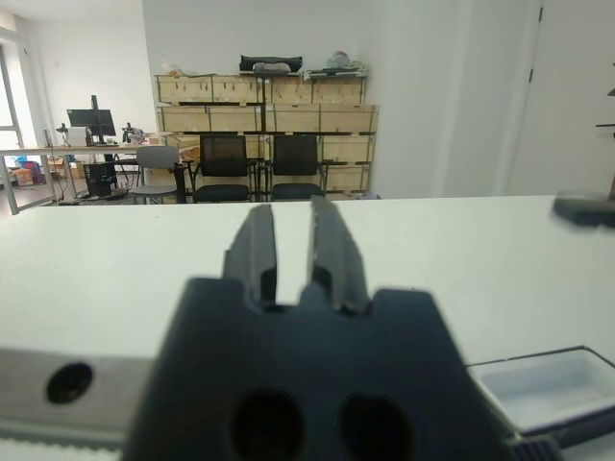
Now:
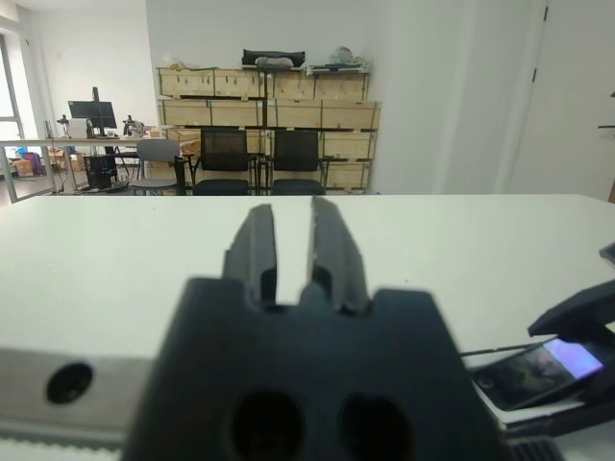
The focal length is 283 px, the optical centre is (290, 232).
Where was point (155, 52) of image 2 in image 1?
[153, 60]
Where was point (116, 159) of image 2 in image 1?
[116, 167]
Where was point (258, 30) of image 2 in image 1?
[256, 36]
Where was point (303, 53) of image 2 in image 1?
[300, 58]
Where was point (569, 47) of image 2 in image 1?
[565, 47]
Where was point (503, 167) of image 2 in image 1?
[501, 168]
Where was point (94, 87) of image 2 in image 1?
[93, 95]
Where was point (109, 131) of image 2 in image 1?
[108, 138]
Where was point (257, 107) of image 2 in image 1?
[255, 112]
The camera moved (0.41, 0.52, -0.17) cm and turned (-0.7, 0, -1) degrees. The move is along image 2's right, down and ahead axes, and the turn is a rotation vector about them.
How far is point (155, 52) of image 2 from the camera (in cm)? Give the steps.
In image 1: (153, 60)
Lens distortion: small
Without the rotation = (153, 60) rotated by (0.7, 0, 1) degrees = (155, 53)
Shift in y = 53 − 52 = 1 px, too small to triangulate
Depth by eye ≈ 303.2 cm
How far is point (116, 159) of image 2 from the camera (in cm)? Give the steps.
In image 1: (116, 167)
Lens distortion: small
Without the rotation = (116, 167) rotated by (0.7, 0, 1) degrees = (117, 160)
Shift in x = 117 − 116 = 1 px, too small to triangulate
Depth by eye ≈ 344.5 cm
